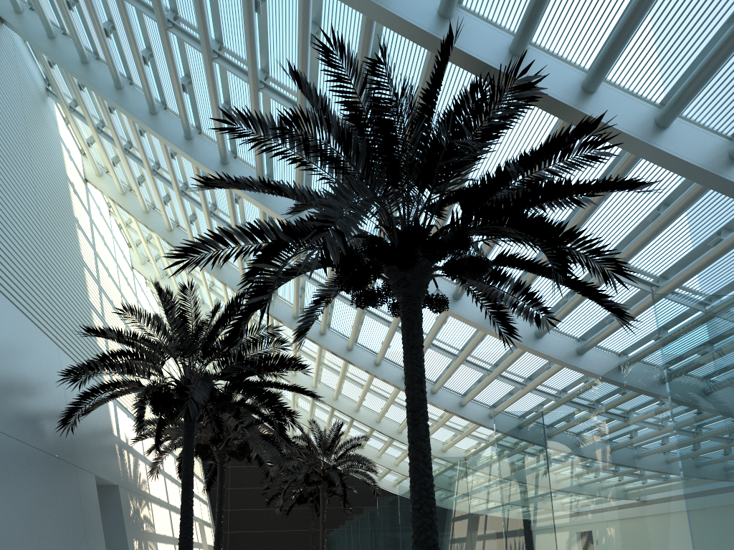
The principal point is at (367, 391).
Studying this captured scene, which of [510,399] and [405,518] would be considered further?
[510,399]

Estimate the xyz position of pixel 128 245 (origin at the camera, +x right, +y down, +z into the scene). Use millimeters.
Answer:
(-9761, -5952, 25594)

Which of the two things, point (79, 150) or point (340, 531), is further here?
point (340, 531)

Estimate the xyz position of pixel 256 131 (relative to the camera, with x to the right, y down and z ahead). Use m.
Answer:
(-1.14, -2.69, 6.46)

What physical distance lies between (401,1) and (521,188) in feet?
8.87

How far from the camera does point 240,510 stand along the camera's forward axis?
1402 inches

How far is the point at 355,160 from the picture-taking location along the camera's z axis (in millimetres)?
6911

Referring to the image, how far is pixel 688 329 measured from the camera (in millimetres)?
3443

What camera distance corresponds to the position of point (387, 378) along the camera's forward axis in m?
19.0

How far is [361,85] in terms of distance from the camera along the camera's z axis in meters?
6.61

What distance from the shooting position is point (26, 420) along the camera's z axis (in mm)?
10154

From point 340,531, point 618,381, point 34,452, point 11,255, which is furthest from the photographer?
point 340,531

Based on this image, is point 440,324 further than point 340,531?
No

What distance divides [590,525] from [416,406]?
2172 millimetres

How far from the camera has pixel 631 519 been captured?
4622 mm

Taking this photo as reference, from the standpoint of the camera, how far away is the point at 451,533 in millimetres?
8661

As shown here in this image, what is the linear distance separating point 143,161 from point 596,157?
1284cm

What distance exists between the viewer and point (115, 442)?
15.9 metres

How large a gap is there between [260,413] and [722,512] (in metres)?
10.8

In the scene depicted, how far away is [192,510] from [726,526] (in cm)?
1004

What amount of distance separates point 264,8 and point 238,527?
2983cm

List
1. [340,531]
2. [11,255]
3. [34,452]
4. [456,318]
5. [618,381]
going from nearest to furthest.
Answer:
[618,381]
[34,452]
[11,255]
[456,318]
[340,531]

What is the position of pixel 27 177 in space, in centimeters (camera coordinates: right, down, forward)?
(-718, -453, 1322)
